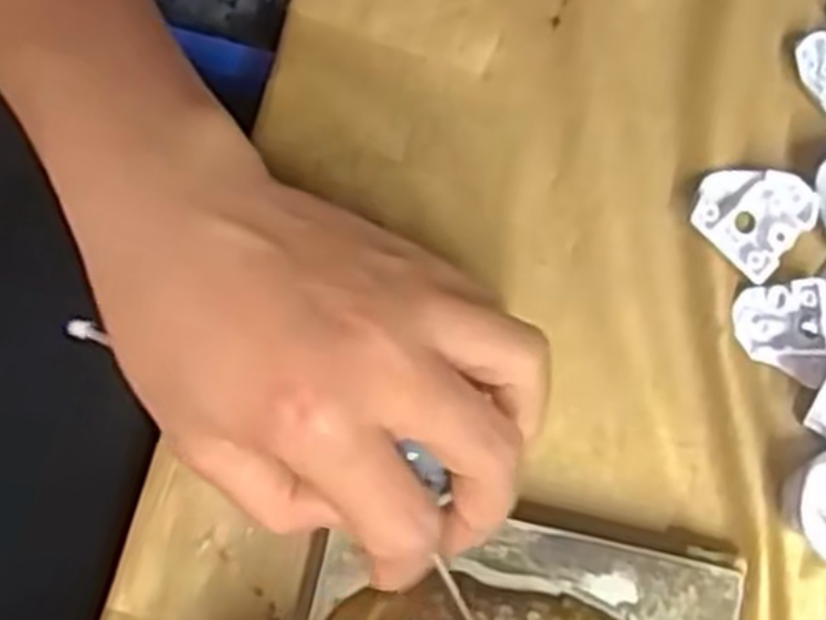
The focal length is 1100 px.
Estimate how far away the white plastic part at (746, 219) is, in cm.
33.8
